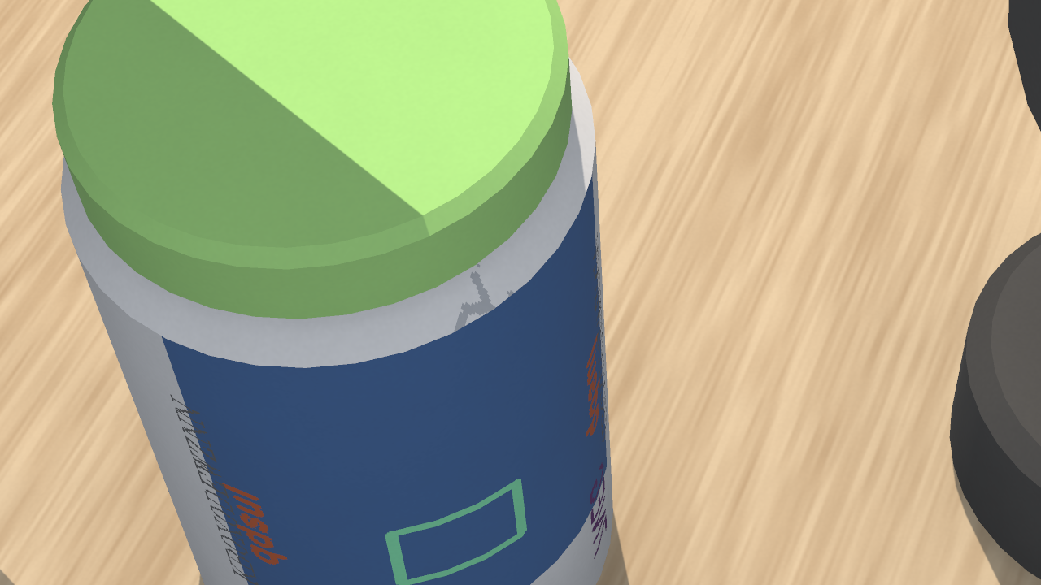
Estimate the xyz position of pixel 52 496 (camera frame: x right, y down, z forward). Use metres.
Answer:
(-0.092, 0.040, 0.399)

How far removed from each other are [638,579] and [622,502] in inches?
0.67

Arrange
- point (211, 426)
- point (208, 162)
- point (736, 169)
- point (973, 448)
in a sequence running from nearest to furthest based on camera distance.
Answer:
point (208, 162), point (211, 426), point (973, 448), point (736, 169)

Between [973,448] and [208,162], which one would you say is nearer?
[208,162]

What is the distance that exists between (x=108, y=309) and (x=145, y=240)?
0.025 metres

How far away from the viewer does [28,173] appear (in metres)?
0.450

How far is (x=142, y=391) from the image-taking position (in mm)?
304

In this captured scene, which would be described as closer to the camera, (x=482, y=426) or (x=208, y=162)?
(x=208, y=162)

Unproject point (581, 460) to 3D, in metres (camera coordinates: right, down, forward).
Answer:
(0.010, 0.028, 0.335)

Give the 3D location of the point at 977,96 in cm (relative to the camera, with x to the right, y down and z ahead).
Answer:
(10.1, -4.3, 44.6)

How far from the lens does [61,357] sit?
1.374 feet

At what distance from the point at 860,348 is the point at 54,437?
163 millimetres

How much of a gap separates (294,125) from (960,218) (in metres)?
0.195

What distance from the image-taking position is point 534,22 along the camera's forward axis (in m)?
0.284

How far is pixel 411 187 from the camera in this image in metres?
0.267

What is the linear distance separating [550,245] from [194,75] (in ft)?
0.181

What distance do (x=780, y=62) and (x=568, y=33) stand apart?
0.161 feet

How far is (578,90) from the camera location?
30.1 centimetres

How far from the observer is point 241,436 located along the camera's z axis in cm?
29.3

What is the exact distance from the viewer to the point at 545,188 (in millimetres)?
281

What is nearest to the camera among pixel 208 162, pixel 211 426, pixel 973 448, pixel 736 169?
pixel 208 162

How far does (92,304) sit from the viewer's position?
16.79 inches
